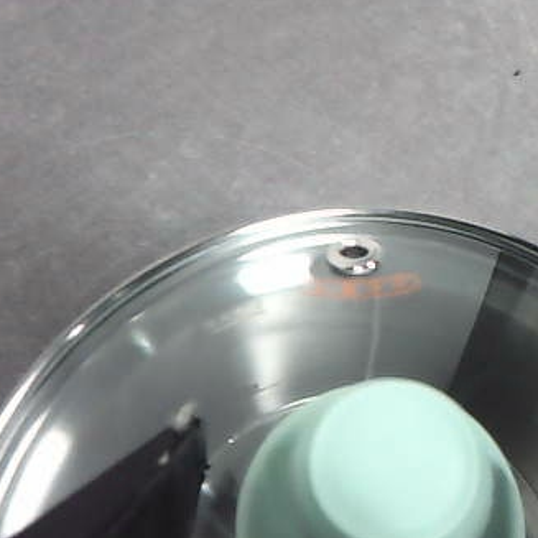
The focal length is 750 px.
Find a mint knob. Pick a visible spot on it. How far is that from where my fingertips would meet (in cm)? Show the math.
Where the fingertips would meet: pixel (386, 437), depth ≈ 12.3 cm
Mint knob: pixel (382, 507), depth ≈ 10.8 cm
Ahead = object depth - fingertip depth = 10.8 - 12.3 = -1.5 cm
Right of the fingertips ≈ -0.1 cm
Down from the fingertips ≈ 0.6 cm
Total distance = √(ahead² + right² + down²) = √((-1.5)² + (-0.1)² + 0.6²) = 1.6 cm
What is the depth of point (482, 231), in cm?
18.9
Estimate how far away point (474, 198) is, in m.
0.382
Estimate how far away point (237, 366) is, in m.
0.177
